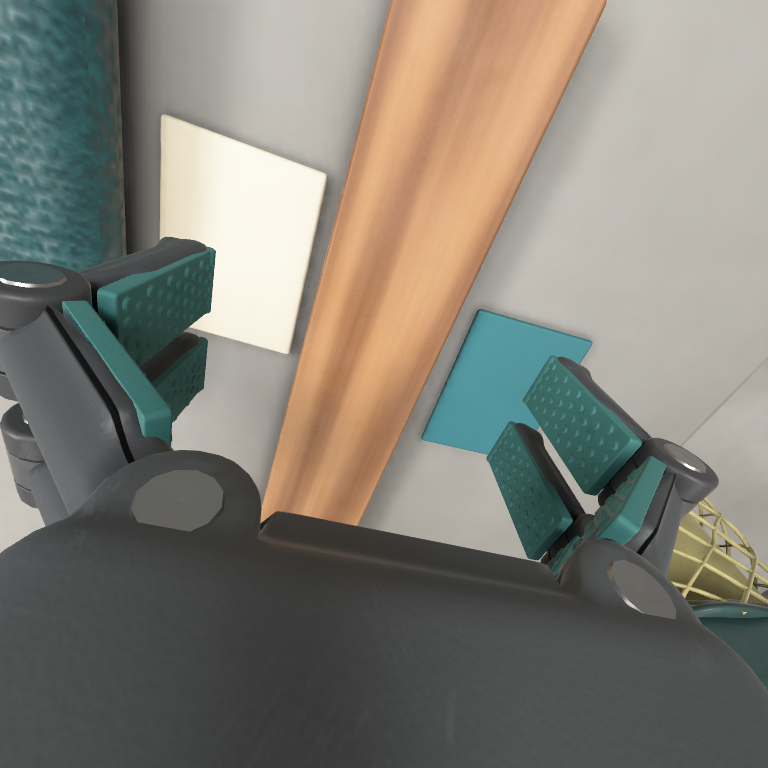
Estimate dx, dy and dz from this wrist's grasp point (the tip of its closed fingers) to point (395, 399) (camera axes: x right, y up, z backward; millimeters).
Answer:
(12, -16, -136)

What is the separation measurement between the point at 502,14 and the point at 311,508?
0.341 metres

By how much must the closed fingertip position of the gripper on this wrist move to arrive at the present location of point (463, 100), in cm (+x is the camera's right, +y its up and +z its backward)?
(4.2, 13.2, -4.6)

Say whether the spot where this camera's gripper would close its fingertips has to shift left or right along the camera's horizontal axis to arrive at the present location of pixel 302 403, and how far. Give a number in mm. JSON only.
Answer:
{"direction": "left", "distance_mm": 56}

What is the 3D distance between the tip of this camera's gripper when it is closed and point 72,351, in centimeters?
8.7

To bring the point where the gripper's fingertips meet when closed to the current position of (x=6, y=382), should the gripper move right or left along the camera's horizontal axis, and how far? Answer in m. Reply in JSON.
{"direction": "left", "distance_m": 0.062}

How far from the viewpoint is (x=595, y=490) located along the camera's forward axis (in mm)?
97

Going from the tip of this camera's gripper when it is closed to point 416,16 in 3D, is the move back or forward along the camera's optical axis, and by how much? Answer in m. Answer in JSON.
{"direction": "forward", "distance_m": 0.031}

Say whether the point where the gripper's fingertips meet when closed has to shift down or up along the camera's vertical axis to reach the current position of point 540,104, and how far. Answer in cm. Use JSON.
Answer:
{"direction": "up", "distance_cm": 13.1}

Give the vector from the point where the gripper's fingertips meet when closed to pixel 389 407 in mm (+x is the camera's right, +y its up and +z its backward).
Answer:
(8, -22, -140)

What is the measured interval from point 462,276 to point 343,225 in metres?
0.076

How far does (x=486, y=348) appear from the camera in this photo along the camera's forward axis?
261 mm

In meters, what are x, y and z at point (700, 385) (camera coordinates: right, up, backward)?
(0.248, -0.001, -0.285)

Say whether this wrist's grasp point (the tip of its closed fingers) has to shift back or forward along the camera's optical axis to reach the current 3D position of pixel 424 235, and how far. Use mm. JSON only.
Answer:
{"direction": "forward", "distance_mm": 78}

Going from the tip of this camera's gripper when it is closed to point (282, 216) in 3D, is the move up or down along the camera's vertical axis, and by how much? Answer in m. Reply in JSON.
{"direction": "up", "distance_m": 0.094}

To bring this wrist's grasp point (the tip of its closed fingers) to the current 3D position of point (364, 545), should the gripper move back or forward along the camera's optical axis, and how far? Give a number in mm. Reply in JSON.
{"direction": "back", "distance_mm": 86}

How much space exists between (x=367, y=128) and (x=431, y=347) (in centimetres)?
12.7

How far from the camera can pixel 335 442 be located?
0.286m

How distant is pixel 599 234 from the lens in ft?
0.742

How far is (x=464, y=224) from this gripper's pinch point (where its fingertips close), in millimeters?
123
